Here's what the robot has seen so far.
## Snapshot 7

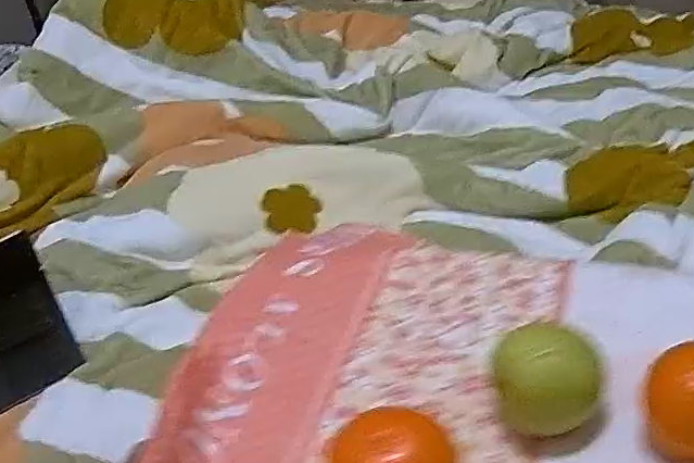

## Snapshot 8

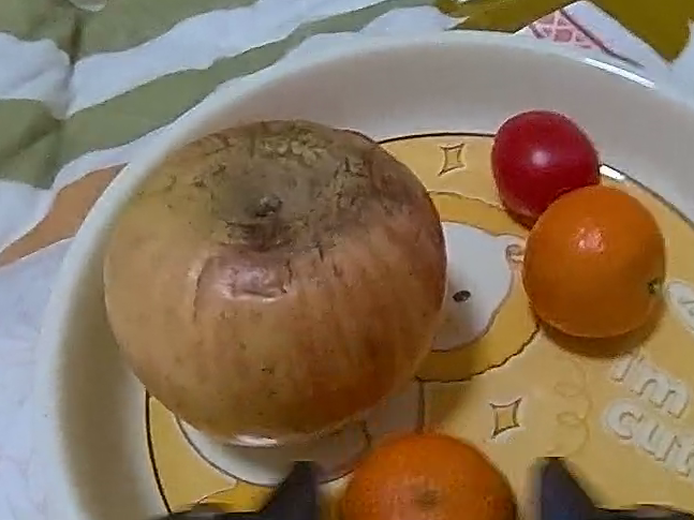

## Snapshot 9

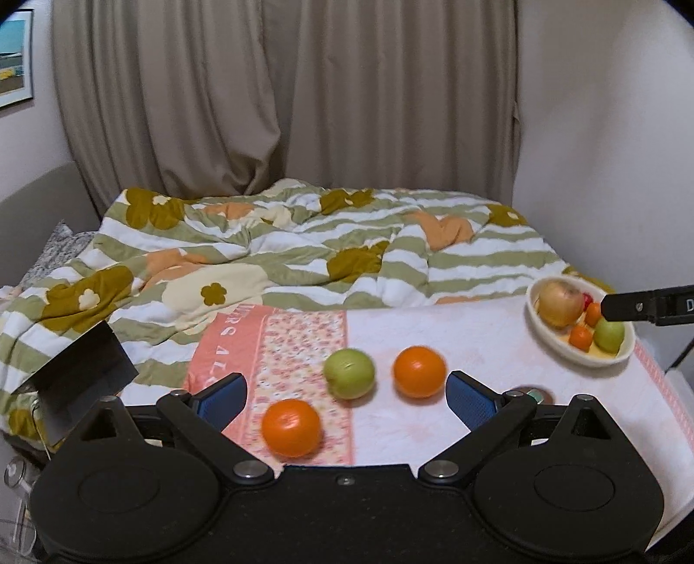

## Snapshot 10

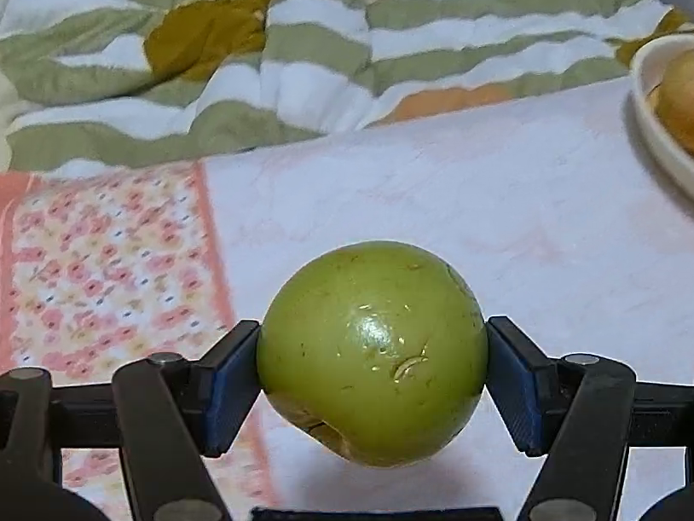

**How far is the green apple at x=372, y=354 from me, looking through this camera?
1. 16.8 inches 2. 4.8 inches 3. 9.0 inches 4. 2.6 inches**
2

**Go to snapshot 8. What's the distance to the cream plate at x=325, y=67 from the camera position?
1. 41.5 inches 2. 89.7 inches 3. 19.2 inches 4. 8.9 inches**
4

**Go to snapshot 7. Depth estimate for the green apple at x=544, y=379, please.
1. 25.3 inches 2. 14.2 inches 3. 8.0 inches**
2

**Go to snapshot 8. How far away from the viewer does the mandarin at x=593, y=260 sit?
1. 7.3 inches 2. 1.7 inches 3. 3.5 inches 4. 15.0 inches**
1

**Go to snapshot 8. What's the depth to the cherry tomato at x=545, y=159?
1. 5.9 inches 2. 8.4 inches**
2

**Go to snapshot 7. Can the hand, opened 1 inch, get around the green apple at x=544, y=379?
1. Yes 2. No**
2

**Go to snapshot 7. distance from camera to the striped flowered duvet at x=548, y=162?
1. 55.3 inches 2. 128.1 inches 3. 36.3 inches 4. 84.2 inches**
3

